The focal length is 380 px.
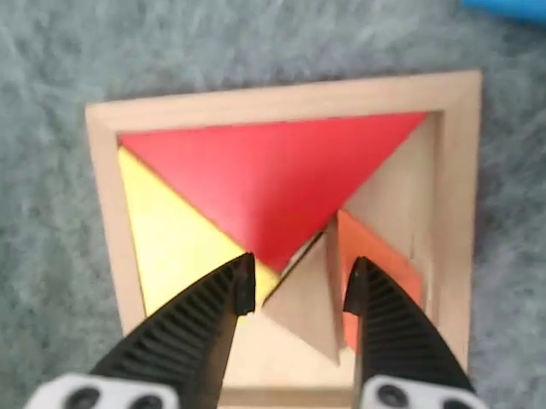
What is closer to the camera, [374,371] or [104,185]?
[374,371]

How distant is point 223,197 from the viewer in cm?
12.7

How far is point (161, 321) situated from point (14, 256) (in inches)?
3.54

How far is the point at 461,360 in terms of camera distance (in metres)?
0.131

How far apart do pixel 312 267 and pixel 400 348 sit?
1.80 inches

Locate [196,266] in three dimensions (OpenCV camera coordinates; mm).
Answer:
(-29, 21, 134)

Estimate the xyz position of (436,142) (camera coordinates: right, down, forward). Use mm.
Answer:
(47, -19, 117)

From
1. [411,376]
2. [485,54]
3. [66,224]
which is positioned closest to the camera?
[411,376]

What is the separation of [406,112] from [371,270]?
0.048m

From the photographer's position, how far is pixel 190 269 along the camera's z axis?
13.4cm

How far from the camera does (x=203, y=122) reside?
0.397 ft

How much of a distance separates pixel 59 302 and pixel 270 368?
0.280 ft

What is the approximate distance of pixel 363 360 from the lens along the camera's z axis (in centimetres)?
8.3

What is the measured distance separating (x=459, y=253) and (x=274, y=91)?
7.7cm

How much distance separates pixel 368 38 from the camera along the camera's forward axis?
0.116 metres

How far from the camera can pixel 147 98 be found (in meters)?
0.126

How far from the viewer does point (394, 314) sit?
0.098m

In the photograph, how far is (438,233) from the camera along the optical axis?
4.81 inches

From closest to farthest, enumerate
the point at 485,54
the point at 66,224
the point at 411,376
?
the point at 411,376 → the point at 485,54 → the point at 66,224

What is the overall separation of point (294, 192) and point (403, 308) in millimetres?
48

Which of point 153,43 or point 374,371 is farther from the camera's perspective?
point 153,43

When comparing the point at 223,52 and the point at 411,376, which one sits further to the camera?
the point at 223,52

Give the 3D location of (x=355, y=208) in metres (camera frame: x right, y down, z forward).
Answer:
(0.025, 0.001, 0.128)
